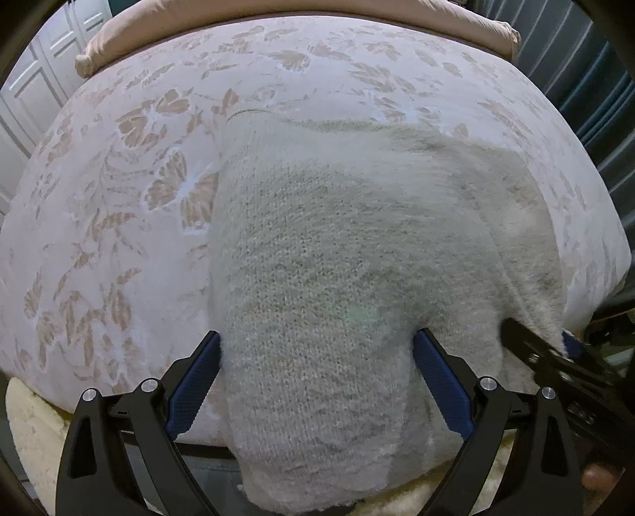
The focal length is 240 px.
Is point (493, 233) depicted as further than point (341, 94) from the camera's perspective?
No

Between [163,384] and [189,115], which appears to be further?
[189,115]

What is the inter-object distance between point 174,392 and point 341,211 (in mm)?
105

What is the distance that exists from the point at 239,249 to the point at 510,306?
16.5 cm

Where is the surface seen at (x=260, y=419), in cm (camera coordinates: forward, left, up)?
(8.5, 2.4, -6.4)

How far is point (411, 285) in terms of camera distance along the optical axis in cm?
11.1

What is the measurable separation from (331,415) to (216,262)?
9.1 centimetres

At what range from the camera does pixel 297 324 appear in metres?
0.097

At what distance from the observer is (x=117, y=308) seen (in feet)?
0.489

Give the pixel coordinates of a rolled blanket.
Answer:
[277, 8]

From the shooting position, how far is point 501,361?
0.378 ft

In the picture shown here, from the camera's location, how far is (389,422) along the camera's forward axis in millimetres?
90

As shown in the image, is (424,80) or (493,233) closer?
(493,233)

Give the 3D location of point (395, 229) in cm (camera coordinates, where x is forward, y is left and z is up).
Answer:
(11.7, -3.9, 1.8)

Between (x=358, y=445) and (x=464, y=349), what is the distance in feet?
0.244

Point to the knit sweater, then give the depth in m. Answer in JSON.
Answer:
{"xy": [337, 270], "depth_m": 0.106}

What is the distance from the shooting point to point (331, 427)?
0.084 m

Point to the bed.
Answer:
(99, 237)

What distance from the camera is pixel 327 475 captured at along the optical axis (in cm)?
7.8

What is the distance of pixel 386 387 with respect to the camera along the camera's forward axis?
94mm
